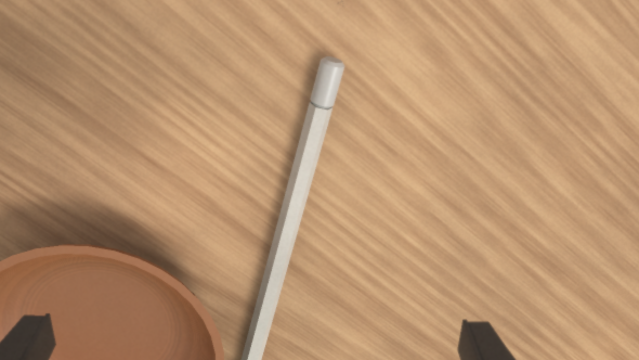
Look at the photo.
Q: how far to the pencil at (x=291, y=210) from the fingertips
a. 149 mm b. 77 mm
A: b
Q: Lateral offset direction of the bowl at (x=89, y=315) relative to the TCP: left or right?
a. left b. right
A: a
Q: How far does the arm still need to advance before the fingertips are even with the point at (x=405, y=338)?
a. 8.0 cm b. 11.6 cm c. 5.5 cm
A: a
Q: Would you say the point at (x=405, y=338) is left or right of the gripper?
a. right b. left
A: a
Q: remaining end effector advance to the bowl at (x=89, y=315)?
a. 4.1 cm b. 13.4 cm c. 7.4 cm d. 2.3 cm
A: c
